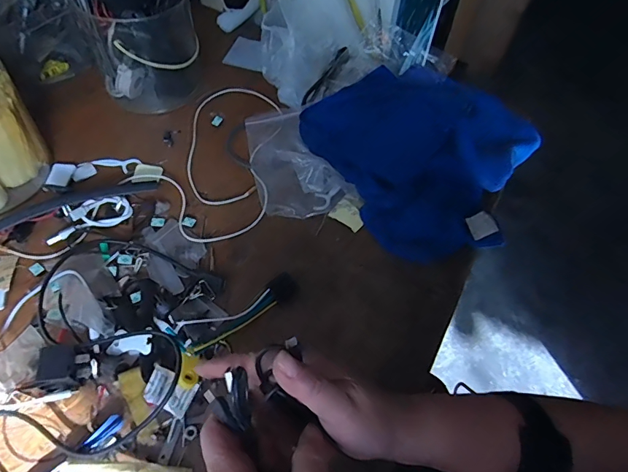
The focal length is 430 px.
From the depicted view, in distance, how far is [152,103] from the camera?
0.554m

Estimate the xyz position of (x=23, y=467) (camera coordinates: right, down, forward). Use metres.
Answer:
(-0.221, 0.176, 0.325)

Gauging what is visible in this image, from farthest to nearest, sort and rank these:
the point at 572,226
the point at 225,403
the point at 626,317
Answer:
1. the point at 572,226
2. the point at 626,317
3. the point at 225,403

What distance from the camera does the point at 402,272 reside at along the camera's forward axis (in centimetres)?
43.0

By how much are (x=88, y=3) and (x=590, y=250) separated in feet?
5.063

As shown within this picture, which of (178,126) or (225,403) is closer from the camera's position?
(225,403)

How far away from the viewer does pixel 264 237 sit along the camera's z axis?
17.44 inches

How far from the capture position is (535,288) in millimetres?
1300

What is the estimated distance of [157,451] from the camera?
33.3cm

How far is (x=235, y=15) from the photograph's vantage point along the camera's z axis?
649mm

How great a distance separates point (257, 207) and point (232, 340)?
145 millimetres

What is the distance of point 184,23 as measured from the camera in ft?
1.683

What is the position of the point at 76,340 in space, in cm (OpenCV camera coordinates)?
(-20.6, 9.0, 37.1)

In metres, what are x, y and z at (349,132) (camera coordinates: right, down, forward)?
(0.039, -0.115, 0.478)

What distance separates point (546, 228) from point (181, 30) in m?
1.366

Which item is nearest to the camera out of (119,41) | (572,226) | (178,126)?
(119,41)

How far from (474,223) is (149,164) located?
36.3cm

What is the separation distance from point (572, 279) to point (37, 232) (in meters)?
1.400

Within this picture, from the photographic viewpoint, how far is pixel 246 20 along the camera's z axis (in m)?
0.658

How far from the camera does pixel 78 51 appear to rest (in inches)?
22.32

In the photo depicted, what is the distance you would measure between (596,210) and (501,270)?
49.6 centimetres

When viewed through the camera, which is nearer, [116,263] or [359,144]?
[116,263]
